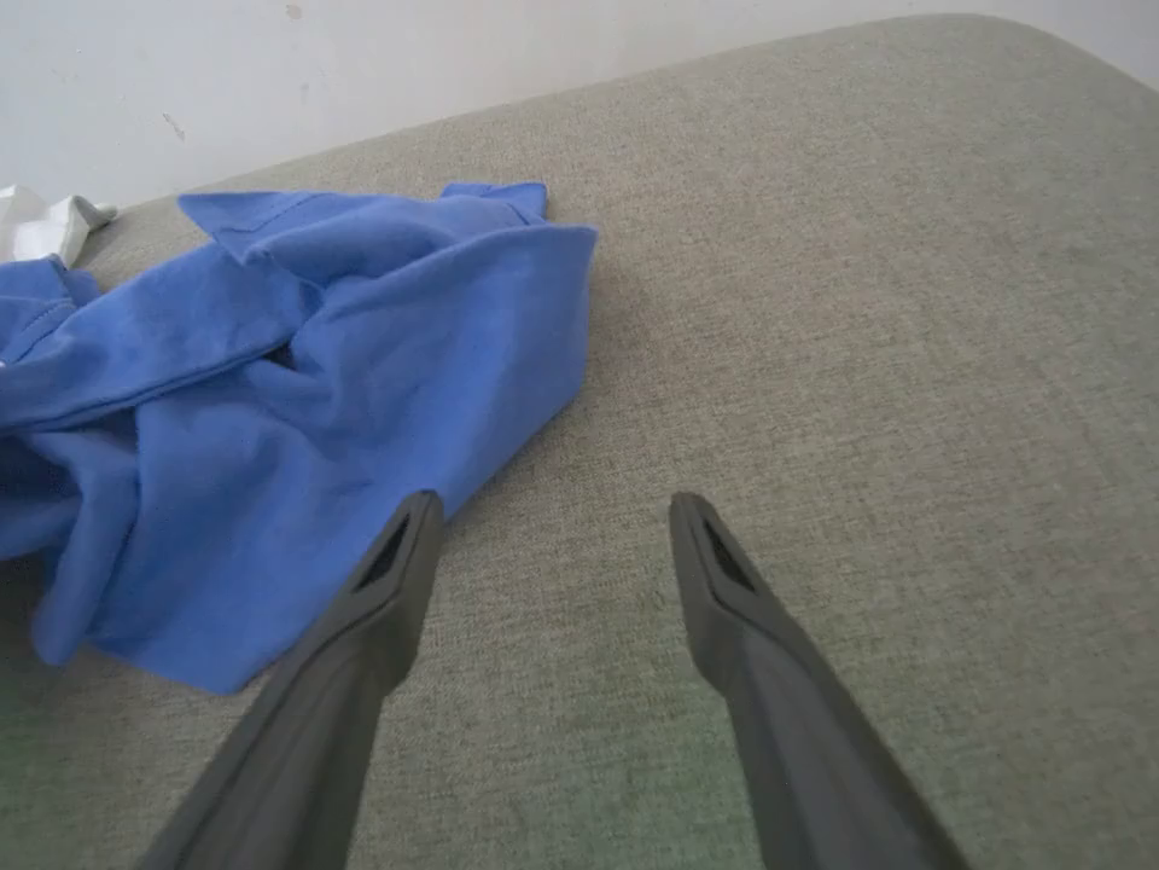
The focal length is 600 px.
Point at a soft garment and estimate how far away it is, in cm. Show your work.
Position in the image: (176, 433)
Edges: (140, 275), (231, 690)
Apparent size = sqrt((231 - 140)^2 + (690 - 275)^2) = 425 px
Physical size ≈ 11.3 cm
Depth = focal length * physical size / apparent size = 600 * 11.3 / 425 = 16.0 cm
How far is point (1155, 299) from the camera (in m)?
0.170
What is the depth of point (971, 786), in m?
0.111
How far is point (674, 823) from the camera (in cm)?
11.6
